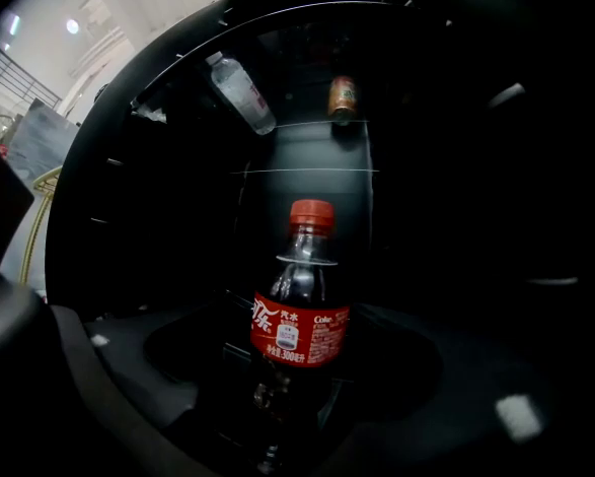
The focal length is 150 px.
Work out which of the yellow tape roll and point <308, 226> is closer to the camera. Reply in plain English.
I don't see any yellow tape roll in this image.

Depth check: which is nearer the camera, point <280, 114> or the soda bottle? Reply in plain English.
Looking at point <280, 114> and the soda bottle, the camera sits closer to the soda bottle.

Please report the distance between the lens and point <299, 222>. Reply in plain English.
The scene depth at point <299, 222> is 92 mm.

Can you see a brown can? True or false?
true

